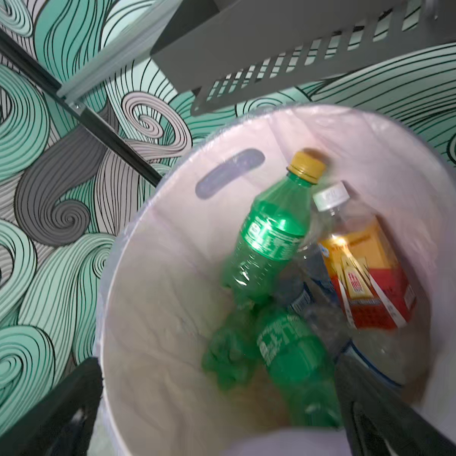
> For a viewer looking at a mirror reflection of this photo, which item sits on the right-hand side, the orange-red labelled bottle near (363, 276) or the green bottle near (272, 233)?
the green bottle
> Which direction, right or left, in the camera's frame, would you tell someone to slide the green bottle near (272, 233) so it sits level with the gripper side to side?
left
